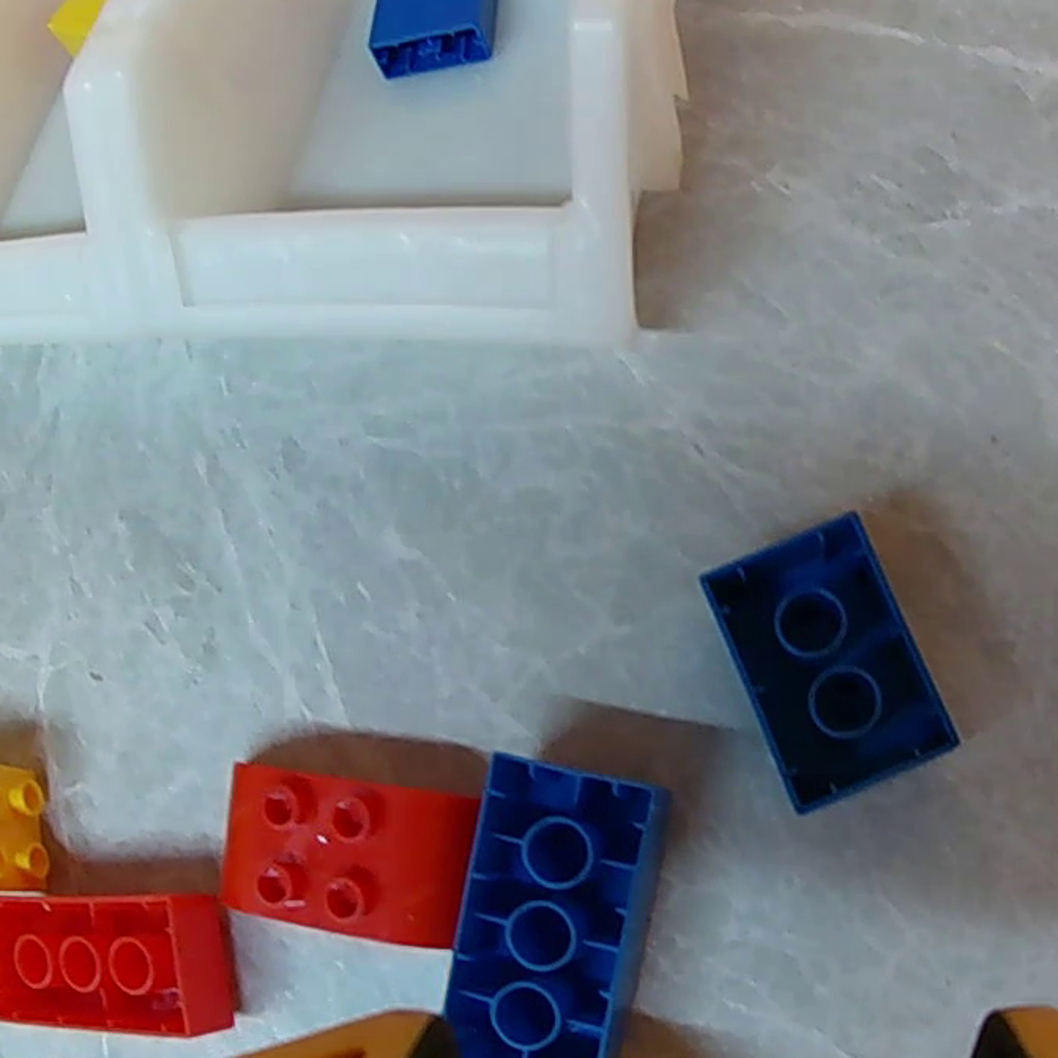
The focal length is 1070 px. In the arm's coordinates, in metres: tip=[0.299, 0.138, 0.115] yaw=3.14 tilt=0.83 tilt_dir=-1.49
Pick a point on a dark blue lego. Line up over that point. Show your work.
Dark blue lego: at (562, 869)
Going straight down, the gripper lands at: (757, 952)
Error right in the picture ~ -0.035 m
Error up in the picture ~ 0.017 m
Picture right, in the arm's axes = (cos(yaw), sin(yaw)) = (cos(3.14), sin(3.14)) = (-1.000, 0.002)
Picture up, in the arm's axes = (-sin(yaw), cos(yaw)) = (-0.002, -1.000)
Move = error right * picture right + error up * picture up = -0.035 * (-1.000, 0.002) + 0.017 * (-0.002, -1.000) = (0.035, -0.017) m
Target = tip + move = (0.299, 0.138) + (0.035, -0.017) = (0.334, 0.121) m
Length of the move = sqrt(0.035**2 + (-0.017)**2) = 0.039 m
Lined up before the move (within 0.02 m)? 0.039 >= 0.02, so no
